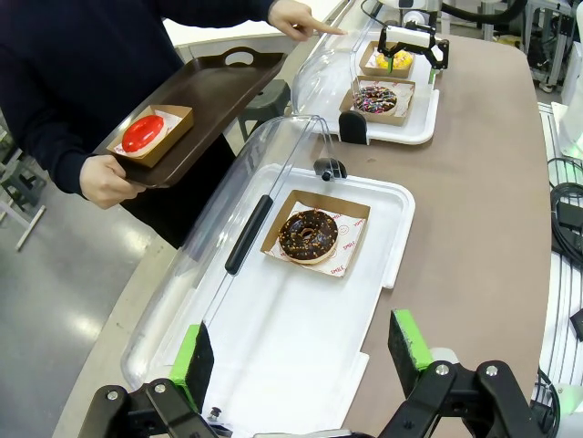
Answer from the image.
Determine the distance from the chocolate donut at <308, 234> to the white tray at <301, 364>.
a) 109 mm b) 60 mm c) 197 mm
c
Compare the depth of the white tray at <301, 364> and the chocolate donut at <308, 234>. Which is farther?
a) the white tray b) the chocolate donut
b
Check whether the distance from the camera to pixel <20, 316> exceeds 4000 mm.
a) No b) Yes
a
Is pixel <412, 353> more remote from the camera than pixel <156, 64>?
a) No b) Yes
a
